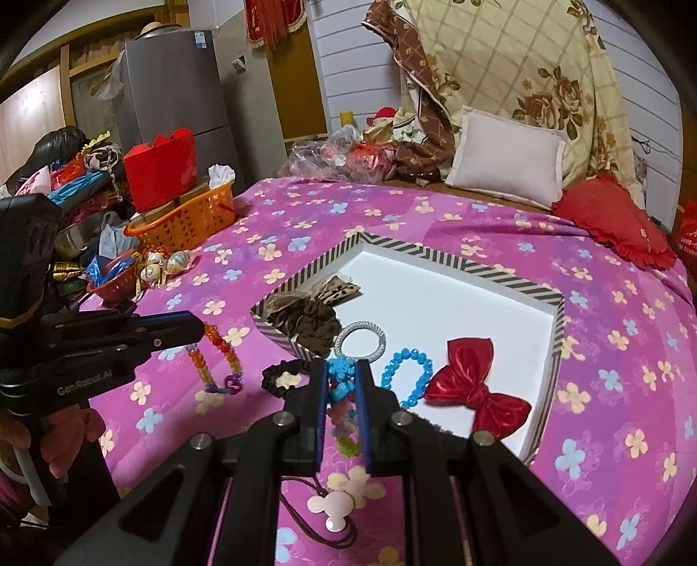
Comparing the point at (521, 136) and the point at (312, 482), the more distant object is the point at (521, 136).
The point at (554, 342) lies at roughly 0.213 m from the camera.
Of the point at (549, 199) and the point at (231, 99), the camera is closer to the point at (549, 199).
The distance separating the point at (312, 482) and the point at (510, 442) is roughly 0.171 m.
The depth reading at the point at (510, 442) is 0.168 m.
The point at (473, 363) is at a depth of 0.213 m.
